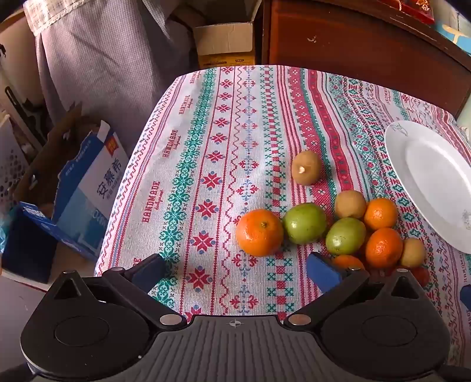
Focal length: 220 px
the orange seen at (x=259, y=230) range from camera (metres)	0.142
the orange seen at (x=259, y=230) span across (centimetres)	3.3
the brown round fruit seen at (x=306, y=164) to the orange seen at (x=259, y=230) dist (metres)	0.077
